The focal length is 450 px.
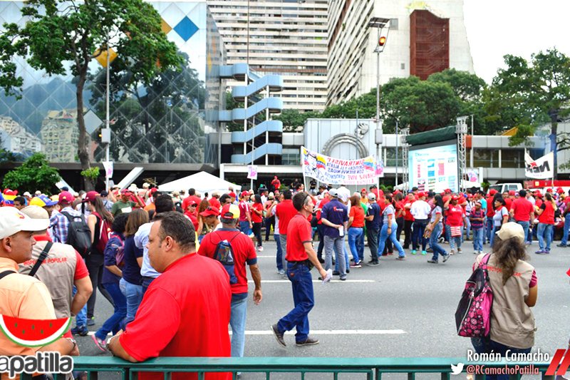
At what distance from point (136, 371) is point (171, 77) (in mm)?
36271

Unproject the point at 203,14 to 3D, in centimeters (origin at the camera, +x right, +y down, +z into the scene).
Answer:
(-674, -1448, 3684)

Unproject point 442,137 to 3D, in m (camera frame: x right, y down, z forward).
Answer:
(6.94, -2.30, 19.69)

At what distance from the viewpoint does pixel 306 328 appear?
560cm

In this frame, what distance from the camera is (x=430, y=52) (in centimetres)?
6912

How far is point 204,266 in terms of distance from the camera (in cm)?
244

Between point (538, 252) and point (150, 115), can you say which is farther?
point (150, 115)

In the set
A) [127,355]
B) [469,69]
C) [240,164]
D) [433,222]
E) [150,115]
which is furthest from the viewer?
[469,69]

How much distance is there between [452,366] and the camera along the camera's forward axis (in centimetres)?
212

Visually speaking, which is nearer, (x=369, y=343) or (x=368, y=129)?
(x=369, y=343)

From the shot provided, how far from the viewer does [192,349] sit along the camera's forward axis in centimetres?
229

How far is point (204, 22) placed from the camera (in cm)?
3691

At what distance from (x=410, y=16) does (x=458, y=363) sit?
2986 inches

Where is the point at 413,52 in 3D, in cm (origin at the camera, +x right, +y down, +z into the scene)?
(1998, -2136, 6925)

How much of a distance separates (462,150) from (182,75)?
24.7m

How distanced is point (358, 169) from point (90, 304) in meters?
13.1

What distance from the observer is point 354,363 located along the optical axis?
212 cm

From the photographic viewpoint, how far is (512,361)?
2164 millimetres

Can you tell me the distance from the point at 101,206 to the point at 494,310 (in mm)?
5547

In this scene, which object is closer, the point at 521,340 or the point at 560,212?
the point at 521,340

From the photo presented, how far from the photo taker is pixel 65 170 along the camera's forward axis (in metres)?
37.6

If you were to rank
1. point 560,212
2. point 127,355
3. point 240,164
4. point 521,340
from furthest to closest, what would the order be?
point 240,164, point 560,212, point 521,340, point 127,355

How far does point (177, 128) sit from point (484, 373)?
3608 centimetres
